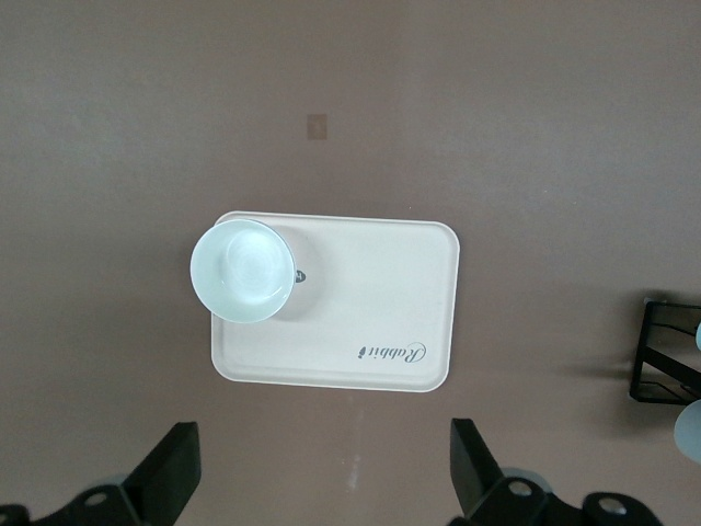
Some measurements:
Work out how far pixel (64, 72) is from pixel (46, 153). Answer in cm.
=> around 10.1 cm
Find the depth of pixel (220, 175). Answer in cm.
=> around 52.4 cm
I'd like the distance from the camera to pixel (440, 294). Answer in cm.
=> around 53.8 cm
